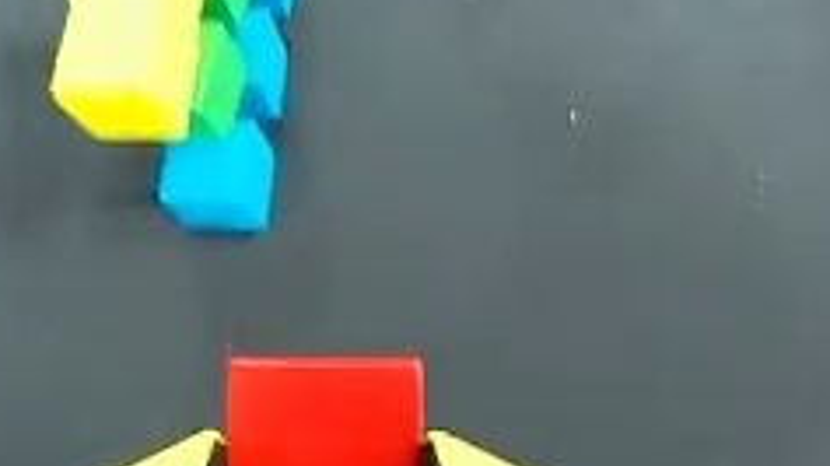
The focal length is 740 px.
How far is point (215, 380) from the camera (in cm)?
25.0
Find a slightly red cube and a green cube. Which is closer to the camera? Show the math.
Slightly red cube: pixel (323, 429), depth ~ 11.0 cm
Green cube: pixel (222, 78), depth ~ 23.5 cm
Comparison: 11.0 < 23.5
Closer to the camera: slightly red cube
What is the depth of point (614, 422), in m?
0.221
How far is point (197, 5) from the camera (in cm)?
22.5
